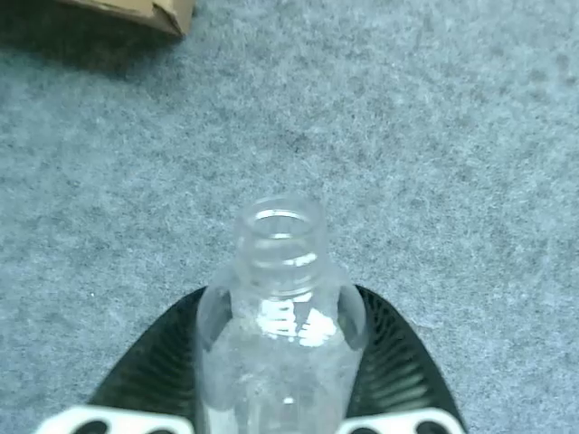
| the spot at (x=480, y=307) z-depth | 8 in |
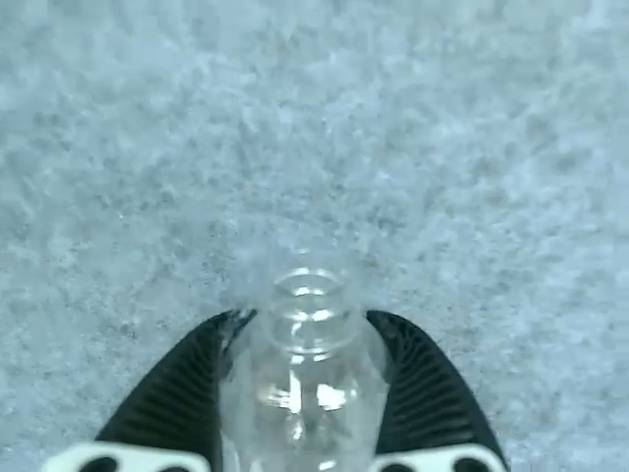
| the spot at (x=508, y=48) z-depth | 4 in |
